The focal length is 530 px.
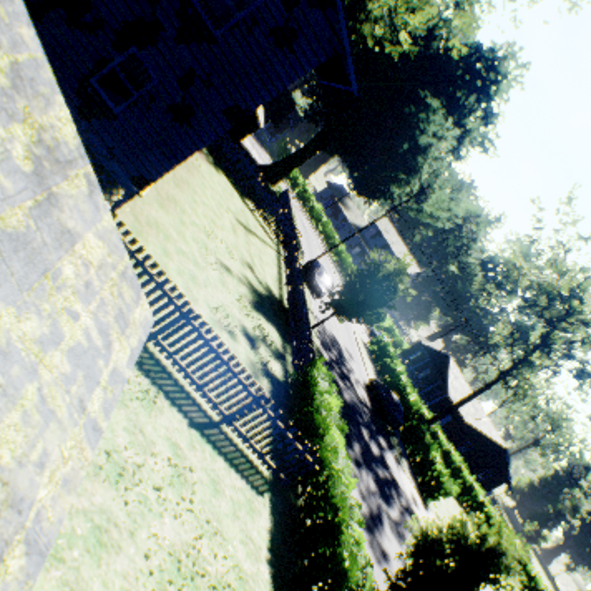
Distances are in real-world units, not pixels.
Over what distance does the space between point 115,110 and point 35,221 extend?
13942mm

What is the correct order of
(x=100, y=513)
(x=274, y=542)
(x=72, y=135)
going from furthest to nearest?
(x=274, y=542) → (x=100, y=513) → (x=72, y=135)

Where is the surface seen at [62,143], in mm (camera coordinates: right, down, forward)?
(-1475, -951, 3478)

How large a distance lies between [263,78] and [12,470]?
48.4 ft

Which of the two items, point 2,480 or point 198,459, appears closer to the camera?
point 2,480

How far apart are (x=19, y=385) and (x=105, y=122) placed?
1479 centimetres

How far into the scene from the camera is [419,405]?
43341mm

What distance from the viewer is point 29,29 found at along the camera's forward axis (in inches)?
136

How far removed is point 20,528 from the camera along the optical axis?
2.08 metres

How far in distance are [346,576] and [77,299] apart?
11.8 m

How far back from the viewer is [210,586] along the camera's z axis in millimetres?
10253

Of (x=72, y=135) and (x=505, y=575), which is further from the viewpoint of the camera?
(x=505, y=575)

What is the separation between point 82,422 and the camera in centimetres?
276

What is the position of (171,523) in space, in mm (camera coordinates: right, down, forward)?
(-2456, 4573, 10410)

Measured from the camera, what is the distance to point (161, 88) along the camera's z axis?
50.0 feet

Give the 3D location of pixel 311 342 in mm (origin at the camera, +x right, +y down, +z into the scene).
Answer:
(786, 2352, 25519)

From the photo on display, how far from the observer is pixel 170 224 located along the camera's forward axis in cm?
2086

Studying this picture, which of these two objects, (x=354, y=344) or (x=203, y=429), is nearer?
(x=203, y=429)

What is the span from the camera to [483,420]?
2378 inches

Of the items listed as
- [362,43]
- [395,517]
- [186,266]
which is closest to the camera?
[186,266]

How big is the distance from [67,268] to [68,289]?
14 centimetres

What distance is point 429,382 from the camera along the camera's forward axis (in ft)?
218

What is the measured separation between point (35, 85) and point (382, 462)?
29826mm
